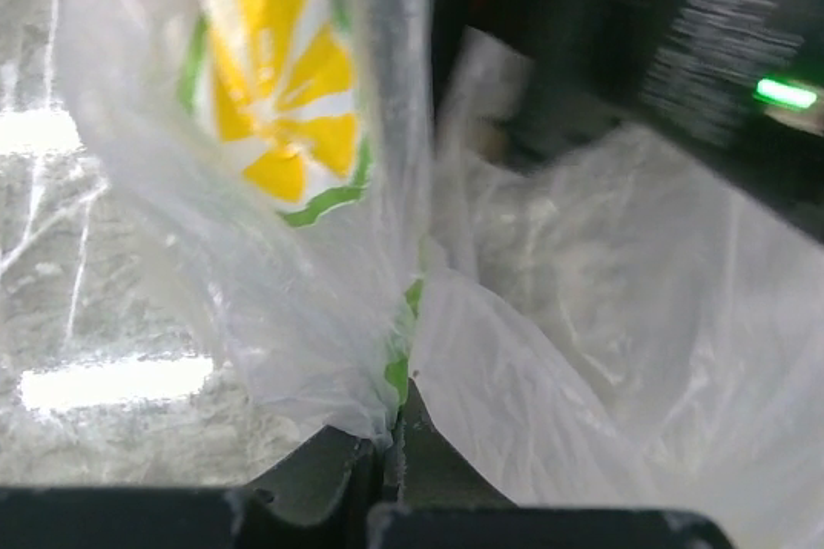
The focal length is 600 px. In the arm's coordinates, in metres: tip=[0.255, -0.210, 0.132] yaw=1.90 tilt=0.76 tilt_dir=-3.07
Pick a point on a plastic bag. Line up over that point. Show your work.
Plastic bag: at (734, 388)
Where the gripper would land: (341, 315)
Gap right in the image ≈ 0.205 m
Gap up in the image ≈ -0.044 m
Image right, in the arm's axes = (cos(yaw), sin(yaw)) = (cos(1.90), sin(1.90)) = (-0.323, 0.946)
Image up, in the arm's axes = (-sin(yaw), cos(yaw)) = (-0.946, -0.323)
Move = gap right * image right + gap up * image up = 0.205 * (-0.323, 0.946) + (-0.044) * (-0.946, -0.323) = (-0.025, 0.208) m
Target = tip + move = (0.255, -0.210) + (-0.025, 0.208) = (0.230, -0.002) m
Length of the move = sqrt((-0.025)^2 + 0.208^2) = 0.209 m
Lined up before the move (within 0.02 m)? 0.209 >= 0.02, so no
